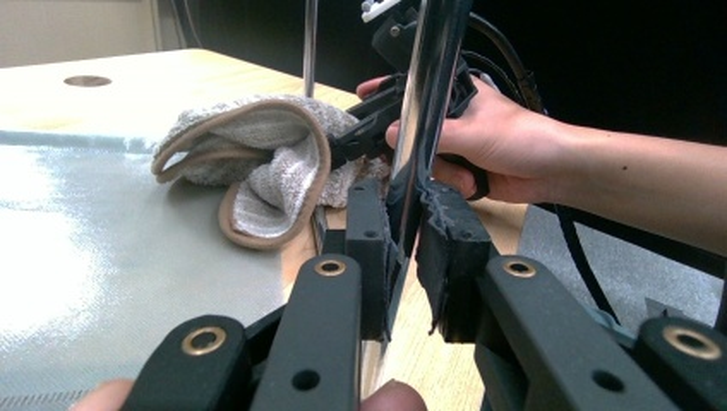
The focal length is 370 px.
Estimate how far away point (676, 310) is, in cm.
118.6
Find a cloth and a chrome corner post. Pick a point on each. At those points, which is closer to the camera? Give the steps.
Cloth: pixel (246, 144), depth: about 26.4 cm
Chrome corner post: pixel (443, 21), depth: about 8.1 cm
Depths: 8.1 < 26.4
Answer: chrome corner post
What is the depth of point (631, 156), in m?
0.24
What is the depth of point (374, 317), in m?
0.08
